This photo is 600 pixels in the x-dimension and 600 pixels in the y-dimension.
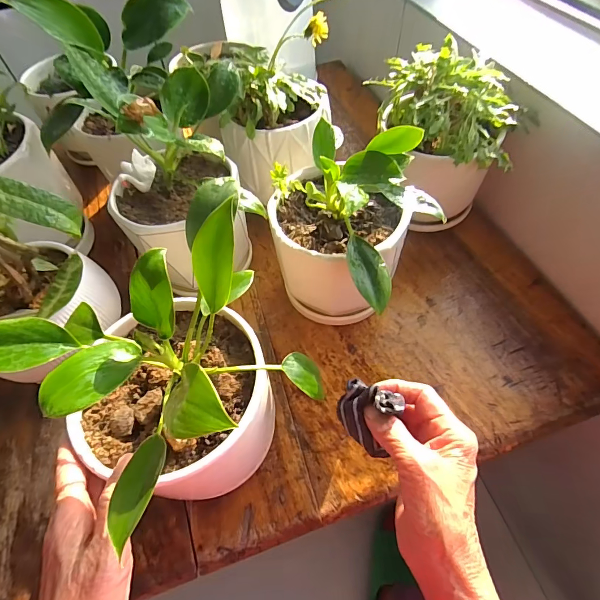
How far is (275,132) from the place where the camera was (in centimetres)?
42.2

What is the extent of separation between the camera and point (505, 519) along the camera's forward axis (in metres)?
0.721

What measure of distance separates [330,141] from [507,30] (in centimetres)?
47.1

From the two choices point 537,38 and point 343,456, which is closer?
point 343,456

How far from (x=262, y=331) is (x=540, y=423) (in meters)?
0.294

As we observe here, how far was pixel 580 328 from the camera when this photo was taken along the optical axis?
0.396 metres

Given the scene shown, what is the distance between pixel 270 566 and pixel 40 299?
706 mm

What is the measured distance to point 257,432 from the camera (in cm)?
27.2

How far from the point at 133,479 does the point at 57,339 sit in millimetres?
93

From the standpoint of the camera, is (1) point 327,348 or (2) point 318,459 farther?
(1) point 327,348

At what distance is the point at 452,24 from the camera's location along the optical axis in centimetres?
61.3

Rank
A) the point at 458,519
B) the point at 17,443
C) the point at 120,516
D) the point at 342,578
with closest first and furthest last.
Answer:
the point at 120,516 → the point at 458,519 → the point at 17,443 → the point at 342,578

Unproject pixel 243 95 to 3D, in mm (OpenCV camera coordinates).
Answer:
(-61, -219, 396)

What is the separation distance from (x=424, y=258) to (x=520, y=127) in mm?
175

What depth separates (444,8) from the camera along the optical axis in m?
0.610

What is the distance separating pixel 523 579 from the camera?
0.703 meters

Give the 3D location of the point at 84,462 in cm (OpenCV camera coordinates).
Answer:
(-13.9, 10.5, 23.9)

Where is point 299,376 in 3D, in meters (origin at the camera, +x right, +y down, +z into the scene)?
(-0.001, 0.055, 0.267)

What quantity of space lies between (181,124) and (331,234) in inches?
7.49

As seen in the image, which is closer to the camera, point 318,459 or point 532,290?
point 318,459

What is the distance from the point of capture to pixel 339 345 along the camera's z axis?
413 mm

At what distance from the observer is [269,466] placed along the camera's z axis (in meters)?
0.347

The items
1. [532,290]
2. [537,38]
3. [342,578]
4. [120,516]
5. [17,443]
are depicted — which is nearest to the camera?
[120,516]
